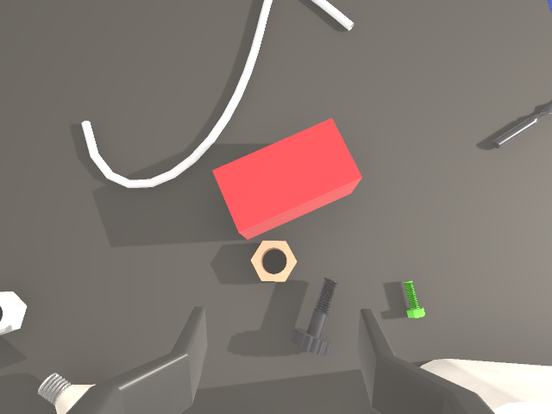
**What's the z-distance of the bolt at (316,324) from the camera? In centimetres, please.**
About 22.3 centimetres.

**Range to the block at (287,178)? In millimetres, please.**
About 215 millimetres.

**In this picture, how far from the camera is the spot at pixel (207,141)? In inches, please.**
About 10.2 inches.

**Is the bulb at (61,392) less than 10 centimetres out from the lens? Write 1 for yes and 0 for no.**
0

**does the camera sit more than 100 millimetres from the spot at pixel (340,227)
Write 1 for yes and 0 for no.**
1

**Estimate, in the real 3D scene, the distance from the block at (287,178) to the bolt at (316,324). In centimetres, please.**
About 9.0 centimetres.

